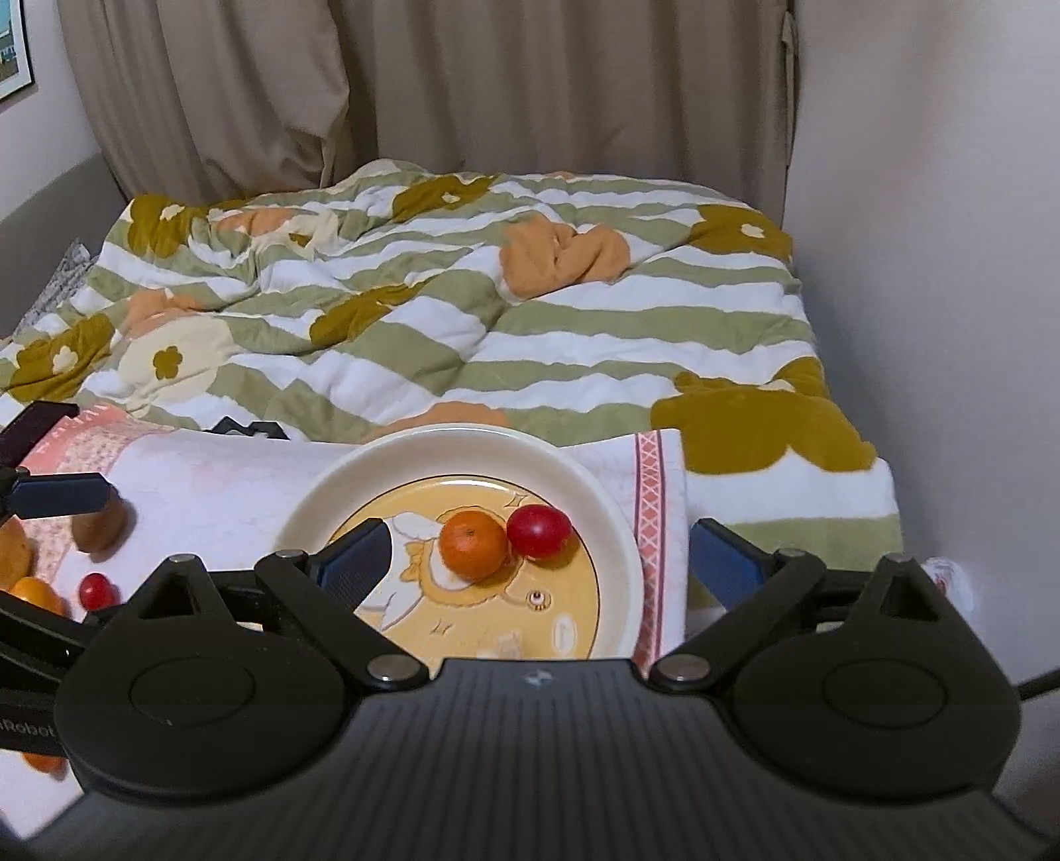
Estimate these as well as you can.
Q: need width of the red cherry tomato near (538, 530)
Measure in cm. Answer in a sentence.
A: A gripper closing on the red cherry tomato near (538, 530) needs an opening of about 3.3 cm.
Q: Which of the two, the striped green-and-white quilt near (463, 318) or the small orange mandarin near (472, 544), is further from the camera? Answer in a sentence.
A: In terms of distance to the camera, between the striped green-and-white quilt near (463, 318) and the small orange mandarin near (472, 544) the larger belongs to the striped green-and-white quilt.
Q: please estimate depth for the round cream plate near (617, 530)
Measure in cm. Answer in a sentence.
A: The camera is separated from the round cream plate near (617, 530) by 23.8 cm.
